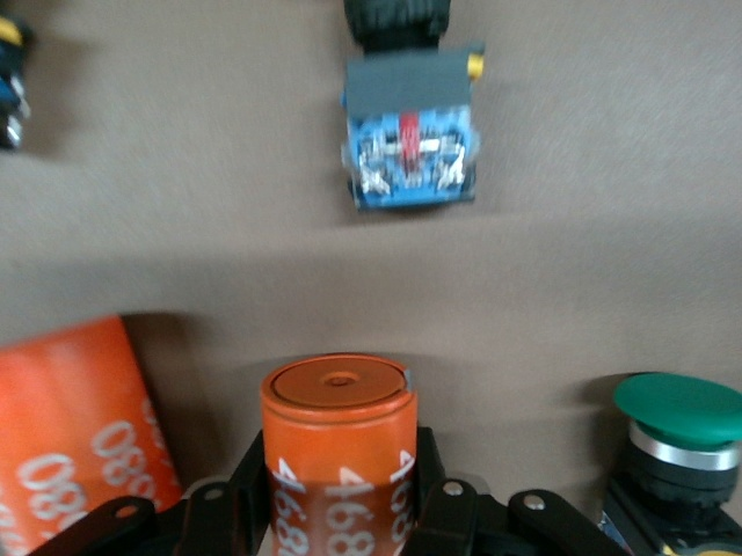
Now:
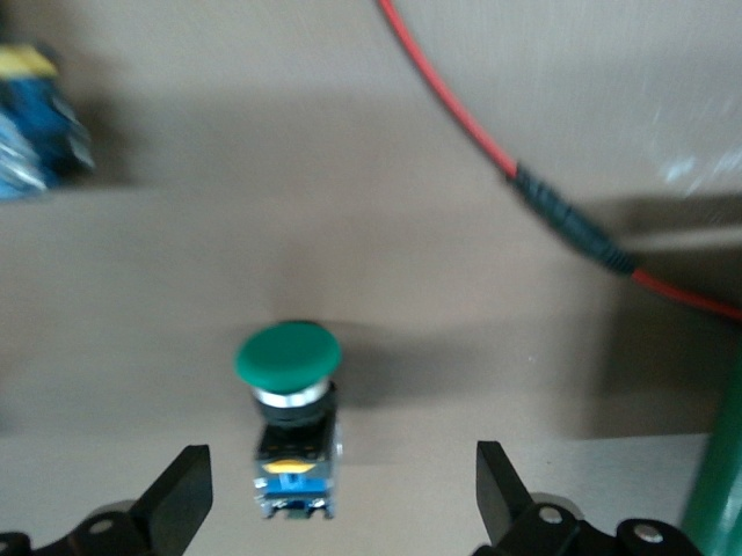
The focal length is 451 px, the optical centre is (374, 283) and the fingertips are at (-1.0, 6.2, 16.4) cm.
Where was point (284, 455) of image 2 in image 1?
[711, 544]
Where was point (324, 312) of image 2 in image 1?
[682, 364]
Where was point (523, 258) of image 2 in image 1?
out of view
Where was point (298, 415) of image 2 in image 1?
[724, 483]
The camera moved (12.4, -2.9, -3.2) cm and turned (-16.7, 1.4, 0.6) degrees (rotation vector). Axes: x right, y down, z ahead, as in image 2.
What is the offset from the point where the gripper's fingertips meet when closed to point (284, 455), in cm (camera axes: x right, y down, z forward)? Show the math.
Match in image 1: (711, 544)
Lens distortion: small
With the camera's turn undone = (711, 544) rotated by (16.7, -1.4, -0.6) degrees = (661, 384)
Parallax in x = 661 - 284 = 377 px
Pixels from centre = 661 - 374 = 287 px
Depth = (focal length × move right - pixels from centre × move ahead) / parallax = (451 × 12.4 - 287 × (-3.2)) / 377 = (5592.4 - (-918.4)) / 377 = 6510.8 / 377 = 17.3 cm
Right of the camera = (x - centre x) × depth / focal length = (284 - 374) × 17.3 / 451 = -3.5 cm
Down from the camera = (y - centre y) × depth / focal length = (455 - 283) × 17.3 / 451 = 6.6 cm
From the fingertips = (right, down, depth) - fingertips = (-3.5, 6.6, 17.3) - (-1.0, 6.2, 16.4) = (-2.5, 0.4, 0.9) cm
Is that point where the fingertips would close? maybe
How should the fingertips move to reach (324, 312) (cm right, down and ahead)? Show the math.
Match in image 1: (682, 364)
Lens distortion: small
With the camera's turn undone = (682, 364) rotated by (16.7, -1.4, -0.6) degrees = (664, 228)
Parallax in x = 664 - 324 = 340 px
Pixels from centre = 664 - 374 = 290 px
Depth = (focal length × move right - pixels from centre × move ahead) / parallax = (451 × 12.4 - 290 × (-3.2)) / 340 = (5592.4 - (-928)) / 340 = 6520.4 / 340 = 19.2 cm
Right of the camera = (x - centre x) × depth / focal length = (324 - 374) × 19.2 / 451 = -2.1 cm
Down from the camera = (y - centre y) × depth / focal length = (312 - 283) × 19.2 / 451 = 1.2 cm
From the fingertips = (right, down, depth) - fingertips = (-2.1, 1.2, 19.2) - (-1.0, 6.2, 16.4) = (-1.1, -5.0, 2.8) cm
Is that point where the fingertips would close? no
